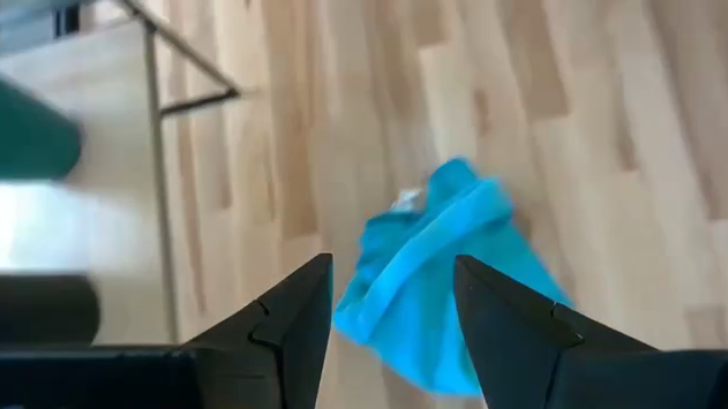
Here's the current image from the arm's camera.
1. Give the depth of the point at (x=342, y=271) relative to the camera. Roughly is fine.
I'd say 38cm.
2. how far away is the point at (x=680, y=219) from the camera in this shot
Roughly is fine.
Depth: 33cm.
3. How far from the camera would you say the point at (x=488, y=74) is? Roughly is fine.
Maybe 38cm.
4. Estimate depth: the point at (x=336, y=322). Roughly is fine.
Looks like 37cm.
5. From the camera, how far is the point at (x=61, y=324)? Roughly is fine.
It's roughly 22cm from the lens.
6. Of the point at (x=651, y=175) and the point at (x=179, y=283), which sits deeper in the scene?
The point at (x=179, y=283) lies farther out.
